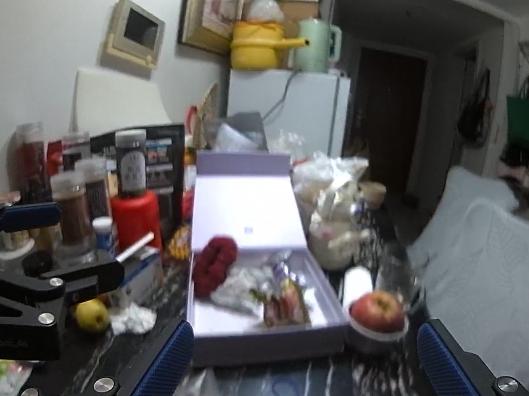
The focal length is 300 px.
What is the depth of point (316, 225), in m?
0.60
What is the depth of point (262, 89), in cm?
114.3
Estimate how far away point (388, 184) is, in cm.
407.9
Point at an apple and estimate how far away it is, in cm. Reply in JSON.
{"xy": [378, 307], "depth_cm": 40.4}
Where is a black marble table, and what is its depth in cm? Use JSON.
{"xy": [361, 390], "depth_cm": 36.2}
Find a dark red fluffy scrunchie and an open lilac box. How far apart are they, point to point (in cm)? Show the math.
Dark red fluffy scrunchie: at (214, 263), depth ≈ 49.3 cm
Open lilac box: at (263, 341), depth ≈ 37.6 cm
Offset across the image ≈ 13.5 cm
Depth offset = 49.3 - 37.6 = 11.7 cm
Straight-line distance = sqrt(offset across the image^2 + depth offset^2) = sqrt(13.5^2 + 11.7^2) = 17.9 cm
